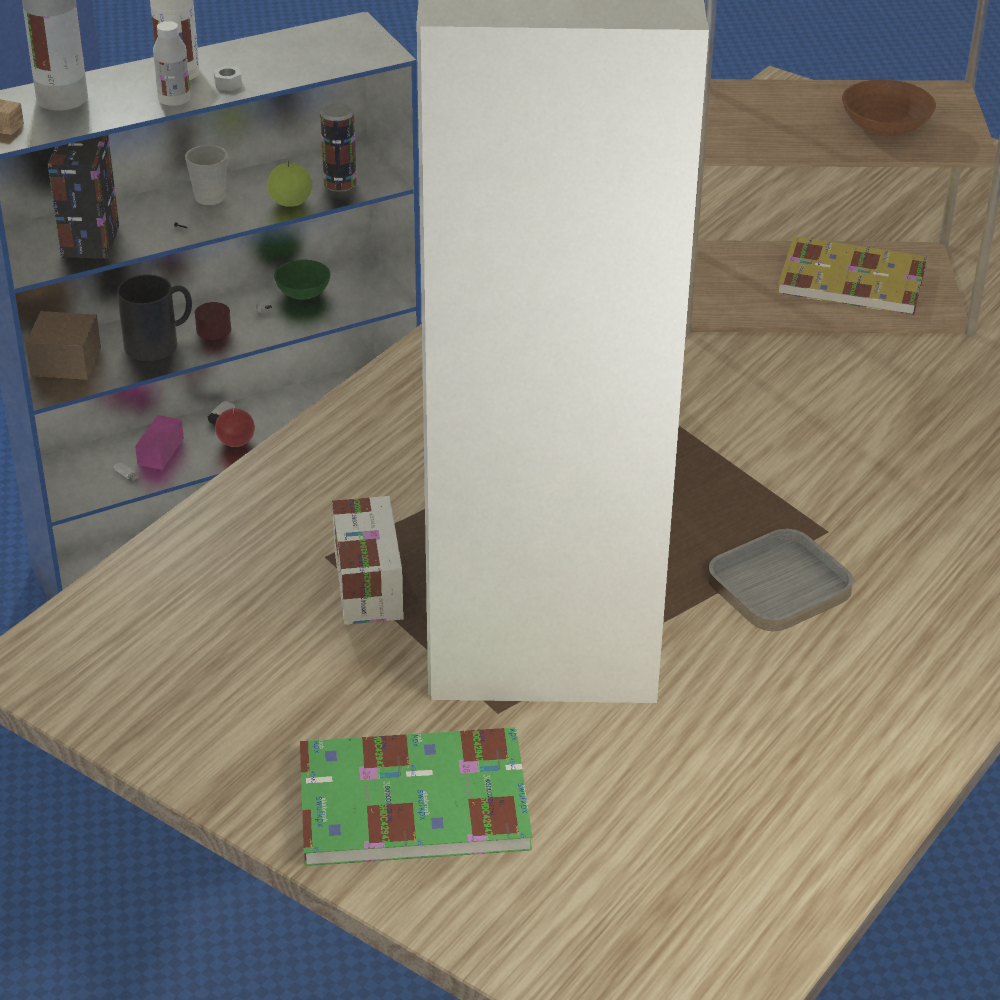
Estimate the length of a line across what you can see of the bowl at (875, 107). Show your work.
Real span ≈ 11.0 cm
Endpoints: (844, 107), (935, 107)
Span in the image = 935 - 844 = 91 px
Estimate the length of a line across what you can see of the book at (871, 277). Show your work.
Real span ≈ 17.8 cm
Endpoints: (784, 264), (920, 285)
Span in the image = sqrt((920 - 784)^2 + (285 - 264)^2) = 138 px
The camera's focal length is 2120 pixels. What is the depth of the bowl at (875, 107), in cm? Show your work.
Distance from the camera = focal length * real span / span in the image = 2120 * 11.0 / 91 = 256.3 cm
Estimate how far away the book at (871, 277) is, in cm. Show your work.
Distance from the camera = focal length * real span / span in the image = 2120 * 17.8 / 138 = 273.4 cm
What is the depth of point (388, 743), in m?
2.104
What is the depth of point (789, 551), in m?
2.363
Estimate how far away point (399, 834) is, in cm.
201.1
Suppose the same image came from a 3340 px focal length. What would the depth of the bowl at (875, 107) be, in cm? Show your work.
Distance from the camera = focal length * real span / span in the image = 3340 * 11.0 / 91 = 403.7 cm
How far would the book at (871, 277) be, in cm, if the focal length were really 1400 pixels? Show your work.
Distance from the camera = focal length * real span / span in the image = 1400 * 17.8 / 138 = 180.6 cm
